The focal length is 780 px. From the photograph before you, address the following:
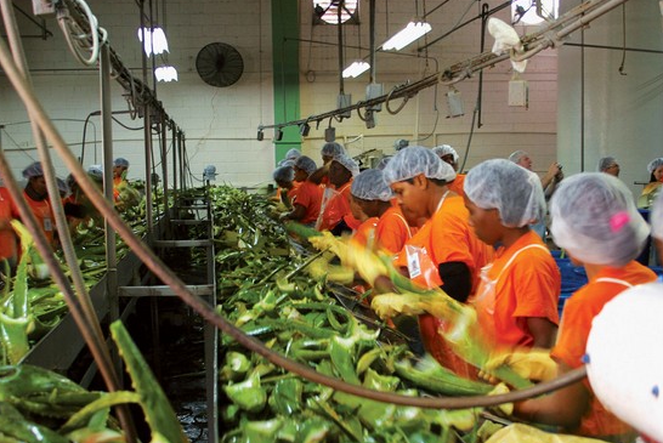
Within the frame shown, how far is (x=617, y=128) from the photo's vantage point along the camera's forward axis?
35.2ft

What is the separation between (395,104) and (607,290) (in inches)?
619

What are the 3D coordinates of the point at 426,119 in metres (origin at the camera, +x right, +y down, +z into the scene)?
(2.12, -2.26, 17.23)

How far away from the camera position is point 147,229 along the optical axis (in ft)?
19.6

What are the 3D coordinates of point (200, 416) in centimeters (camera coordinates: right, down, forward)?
(-82, 124, 491)

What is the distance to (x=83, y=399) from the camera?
5.28 feet

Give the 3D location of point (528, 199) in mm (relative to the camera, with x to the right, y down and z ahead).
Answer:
(745, -83, 2901)

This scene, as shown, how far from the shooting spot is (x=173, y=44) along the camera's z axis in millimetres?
16468

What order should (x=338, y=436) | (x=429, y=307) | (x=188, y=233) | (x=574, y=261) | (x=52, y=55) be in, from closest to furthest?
(x=338, y=436)
(x=574, y=261)
(x=429, y=307)
(x=188, y=233)
(x=52, y=55)

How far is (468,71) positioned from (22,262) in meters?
4.18

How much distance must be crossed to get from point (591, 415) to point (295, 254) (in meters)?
3.07

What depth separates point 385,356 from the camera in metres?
2.30

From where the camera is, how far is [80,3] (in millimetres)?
2657

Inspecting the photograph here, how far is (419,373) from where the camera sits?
6.94 feet

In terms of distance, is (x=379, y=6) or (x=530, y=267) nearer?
(x=530, y=267)

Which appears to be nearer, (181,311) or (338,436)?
(338,436)

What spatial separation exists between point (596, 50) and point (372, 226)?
23.8 ft

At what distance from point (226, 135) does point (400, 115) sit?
384 cm

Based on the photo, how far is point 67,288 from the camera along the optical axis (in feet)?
3.90

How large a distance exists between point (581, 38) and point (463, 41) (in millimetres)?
6521

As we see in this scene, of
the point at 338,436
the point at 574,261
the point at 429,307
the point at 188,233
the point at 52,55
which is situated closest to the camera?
the point at 338,436

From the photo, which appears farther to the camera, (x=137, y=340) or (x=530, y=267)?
(x=137, y=340)

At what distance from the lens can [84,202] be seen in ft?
19.6
